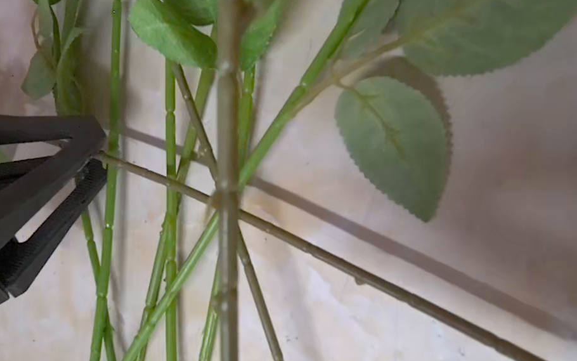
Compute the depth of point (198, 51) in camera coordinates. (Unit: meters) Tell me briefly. Point (198, 51) is at a depth of 0.169 m.
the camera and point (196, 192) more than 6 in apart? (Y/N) Y
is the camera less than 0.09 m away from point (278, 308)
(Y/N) N
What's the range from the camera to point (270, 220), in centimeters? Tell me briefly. From the lens, point (270, 220) is about 18.7 cm away.
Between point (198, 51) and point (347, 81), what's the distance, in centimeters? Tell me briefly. The estimated distance from point (347, 81) to point (198, 51) is 5.9 cm.
